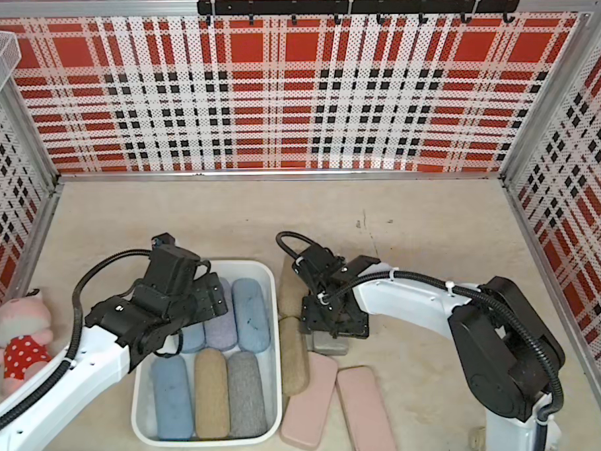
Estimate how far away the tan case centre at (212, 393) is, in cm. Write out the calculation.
Actual size: about 15.7 cm
Edges: (212, 347), (212, 439)
Apparent size = 439 - 347 = 92 px
Focal length: about 480 px
Depth = focal length * actual size / apparent size = 480 * 15.7 / 92 = 81.9 cm
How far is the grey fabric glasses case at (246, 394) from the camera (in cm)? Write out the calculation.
Actual size: about 15.1 cm
Edges: (244, 351), (248, 438)
Apparent size = sqrt((248 - 244)^2 + (438 - 351)^2) = 87 px
Depth = focal length * actual size / apparent size = 480 * 15.1 / 87 = 83.3 cm
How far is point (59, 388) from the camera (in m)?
0.482
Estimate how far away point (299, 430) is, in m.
0.817
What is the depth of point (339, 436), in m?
0.834
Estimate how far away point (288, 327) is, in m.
0.922
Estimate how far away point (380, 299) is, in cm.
64.8
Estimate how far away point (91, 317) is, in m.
0.567
